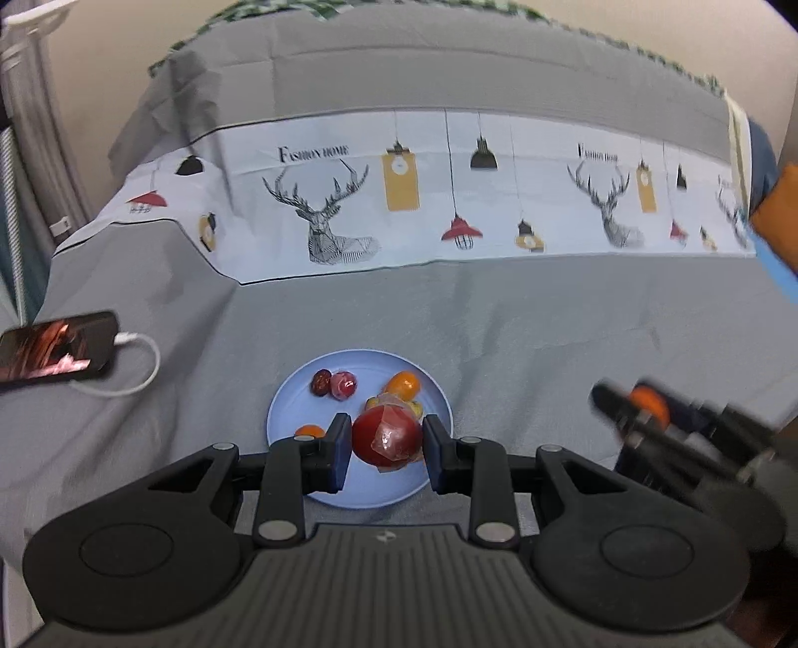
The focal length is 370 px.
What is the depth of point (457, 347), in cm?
50.3
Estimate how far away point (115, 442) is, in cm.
24.8
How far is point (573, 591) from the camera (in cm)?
4.1
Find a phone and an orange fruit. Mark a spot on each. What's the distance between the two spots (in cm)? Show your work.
Phone: at (70, 347), depth: about 25.7 cm
Orange fruit: at (405, 383), depth: about 42.4 cm
Difference across the image: about 32.6 cm
Depth difference = 42.4 - 25.7 = 16.7 cm
Distance = sqrt(difference across the image^2 + depth difference^2) = sqrt(32.6^2 + 16.7^2) = 36.6 cm
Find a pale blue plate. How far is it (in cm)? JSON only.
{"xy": [295, 408], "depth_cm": 42.0}
